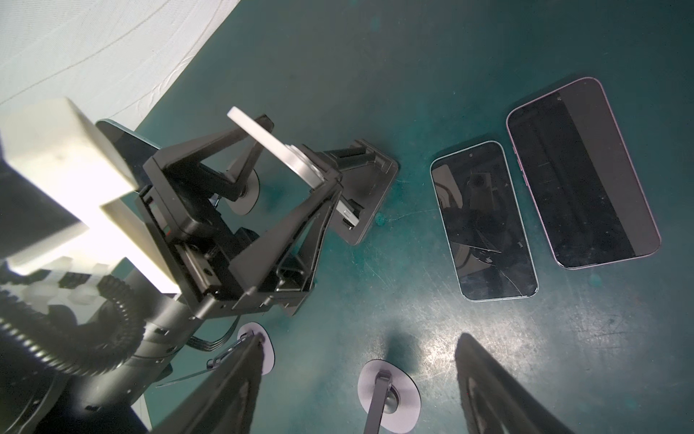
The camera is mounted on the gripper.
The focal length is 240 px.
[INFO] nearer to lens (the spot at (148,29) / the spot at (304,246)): spot at (304,246)
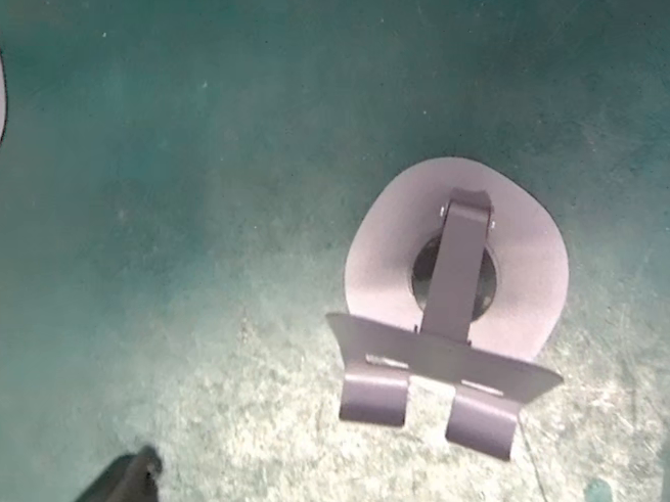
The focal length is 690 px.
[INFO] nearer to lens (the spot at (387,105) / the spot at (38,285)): spot at (387,105)
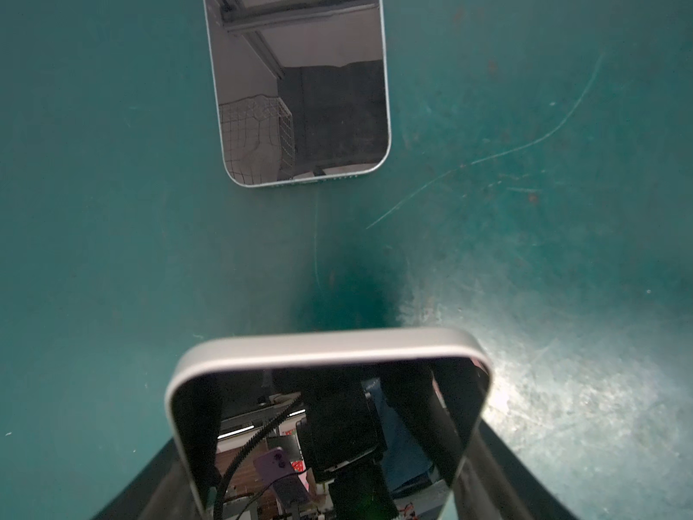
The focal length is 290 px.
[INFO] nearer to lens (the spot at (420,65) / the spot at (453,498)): spot at (453,498)
